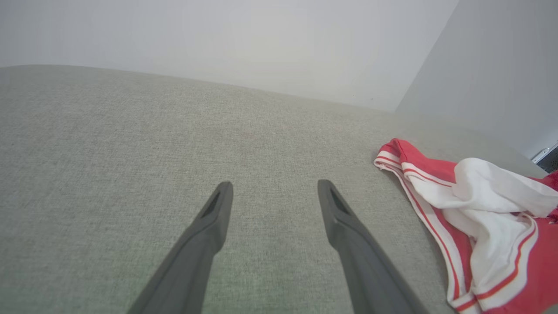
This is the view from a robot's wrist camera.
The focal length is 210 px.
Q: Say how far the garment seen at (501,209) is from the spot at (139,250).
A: 292 millimetres
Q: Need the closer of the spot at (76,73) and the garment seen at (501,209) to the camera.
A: the garment seen at (501,209)
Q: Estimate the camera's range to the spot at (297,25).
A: 509 millimetres
